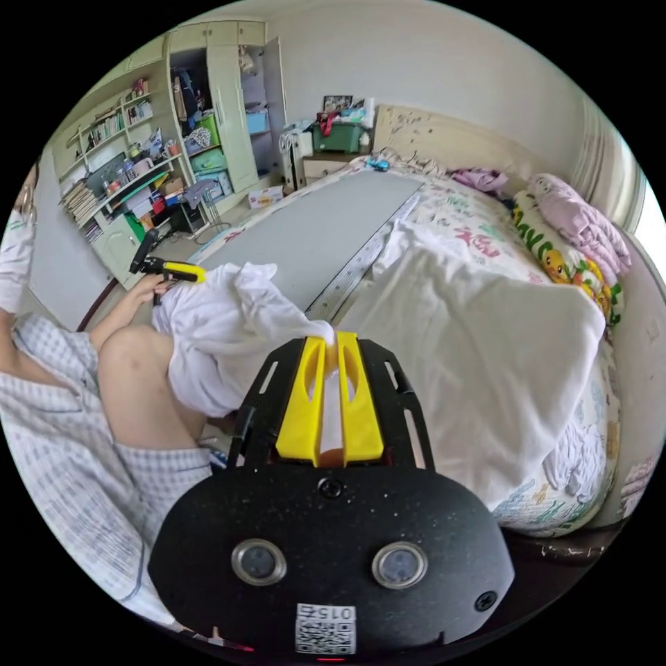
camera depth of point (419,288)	0.269 m
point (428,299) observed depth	0.255 m
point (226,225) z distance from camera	1.759 m
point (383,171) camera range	1.192 m
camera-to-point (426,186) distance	1.038 m
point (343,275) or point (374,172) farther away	Point (374,172)
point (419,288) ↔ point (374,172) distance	1.511 m
